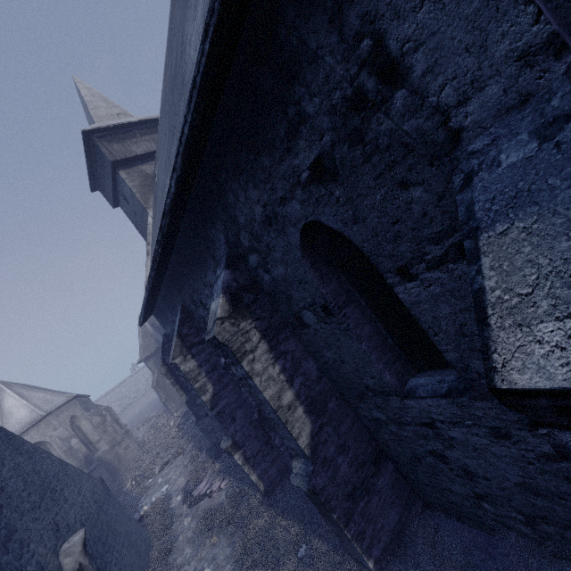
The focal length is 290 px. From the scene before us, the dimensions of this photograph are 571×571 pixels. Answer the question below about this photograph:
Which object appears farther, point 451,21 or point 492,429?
point 492,429

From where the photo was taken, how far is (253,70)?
286 cm

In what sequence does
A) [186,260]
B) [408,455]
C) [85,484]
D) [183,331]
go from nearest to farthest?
[408,455] < [186,260] < [183,331] < [85,484]

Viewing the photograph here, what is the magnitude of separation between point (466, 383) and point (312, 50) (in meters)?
3.60

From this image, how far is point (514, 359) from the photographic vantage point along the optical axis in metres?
1.41

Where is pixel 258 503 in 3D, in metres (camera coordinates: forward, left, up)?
(8.12, 0.77, -6.21)

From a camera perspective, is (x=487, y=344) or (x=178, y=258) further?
(x=178, y=258)

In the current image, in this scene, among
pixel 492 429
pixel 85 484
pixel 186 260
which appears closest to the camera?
pixel 492 429

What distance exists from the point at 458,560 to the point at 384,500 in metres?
1.20

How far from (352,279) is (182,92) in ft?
14.2

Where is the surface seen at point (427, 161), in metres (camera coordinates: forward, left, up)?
(2.26, -1.13, 0.98)

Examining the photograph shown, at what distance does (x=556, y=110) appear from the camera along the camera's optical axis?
5.13ft

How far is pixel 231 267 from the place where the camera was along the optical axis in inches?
198

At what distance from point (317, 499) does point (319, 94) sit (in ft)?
18.2

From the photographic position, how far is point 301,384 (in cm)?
494

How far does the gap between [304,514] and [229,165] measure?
25.6ft

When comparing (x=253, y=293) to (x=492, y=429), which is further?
(x=253, y=293)

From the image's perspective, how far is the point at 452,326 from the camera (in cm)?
289

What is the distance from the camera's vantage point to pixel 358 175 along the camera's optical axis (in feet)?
8.89

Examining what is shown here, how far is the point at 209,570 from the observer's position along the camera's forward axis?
7.47 metres

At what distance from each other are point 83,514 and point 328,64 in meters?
11.5

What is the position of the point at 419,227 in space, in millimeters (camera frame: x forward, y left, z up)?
(2580, -1213, 520)

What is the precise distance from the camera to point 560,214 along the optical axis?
141cm
